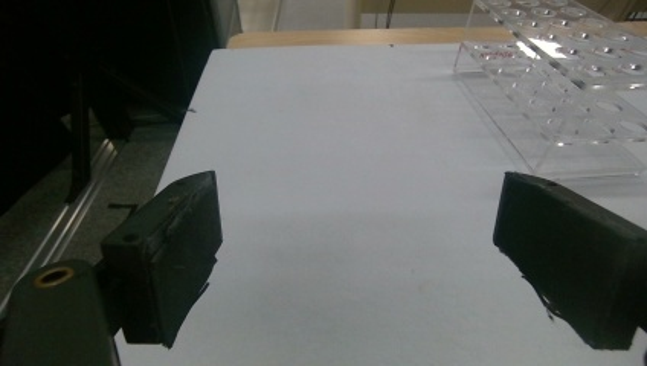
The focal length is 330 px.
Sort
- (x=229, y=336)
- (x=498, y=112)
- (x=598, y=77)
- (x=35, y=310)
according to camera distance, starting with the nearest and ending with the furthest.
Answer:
(x=35, y=310), (x=229, y=336), (x=598, y=77), (x=498, y=112)

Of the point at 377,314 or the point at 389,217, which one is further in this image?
the point at 389,217

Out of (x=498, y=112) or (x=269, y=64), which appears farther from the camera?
(x=269, y=64)

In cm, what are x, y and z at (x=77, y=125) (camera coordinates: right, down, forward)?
(-76.9, -17.7, 103.0)

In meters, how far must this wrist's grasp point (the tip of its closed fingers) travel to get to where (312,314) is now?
0.074

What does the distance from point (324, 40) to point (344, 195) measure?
0.977 feet

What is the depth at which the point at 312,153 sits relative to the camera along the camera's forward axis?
9.48 inches

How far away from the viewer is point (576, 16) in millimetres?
249

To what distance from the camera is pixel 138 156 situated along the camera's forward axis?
4.068 feet

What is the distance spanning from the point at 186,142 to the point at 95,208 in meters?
1.023

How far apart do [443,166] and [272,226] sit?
126 millimetres

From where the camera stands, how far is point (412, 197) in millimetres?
211

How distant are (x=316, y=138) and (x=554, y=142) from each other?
156 mm

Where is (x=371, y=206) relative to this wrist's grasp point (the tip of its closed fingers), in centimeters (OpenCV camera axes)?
(2.0, 0.9, 9.3)

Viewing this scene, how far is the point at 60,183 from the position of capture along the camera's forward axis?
110.0cm

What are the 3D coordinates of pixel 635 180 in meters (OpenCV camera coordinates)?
(0.214, -0.001, 0.223)

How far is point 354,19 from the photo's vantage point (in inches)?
58.26

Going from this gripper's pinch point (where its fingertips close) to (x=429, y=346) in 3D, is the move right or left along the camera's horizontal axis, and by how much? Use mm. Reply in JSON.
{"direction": "right", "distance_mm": 38}

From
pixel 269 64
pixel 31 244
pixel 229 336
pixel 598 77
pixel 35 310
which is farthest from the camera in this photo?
pixel 31 244

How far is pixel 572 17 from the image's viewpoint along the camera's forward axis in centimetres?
24.8

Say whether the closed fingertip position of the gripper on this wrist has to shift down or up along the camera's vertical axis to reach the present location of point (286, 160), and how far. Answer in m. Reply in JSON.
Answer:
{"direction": "up", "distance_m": 0.022}

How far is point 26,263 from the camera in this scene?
89.0cm

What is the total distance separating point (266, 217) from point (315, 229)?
0.100 feet

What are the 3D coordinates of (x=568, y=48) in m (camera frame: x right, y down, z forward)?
(0.159, -0.087, 0.211)

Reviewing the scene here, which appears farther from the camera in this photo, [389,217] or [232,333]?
[389,217]

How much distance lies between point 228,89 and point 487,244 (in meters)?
0.247

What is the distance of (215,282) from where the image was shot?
168mm
